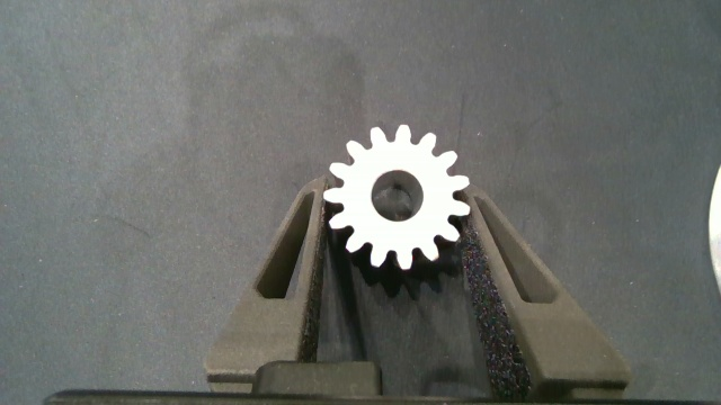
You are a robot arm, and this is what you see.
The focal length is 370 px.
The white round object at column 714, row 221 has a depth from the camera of 12.9 centimetres.
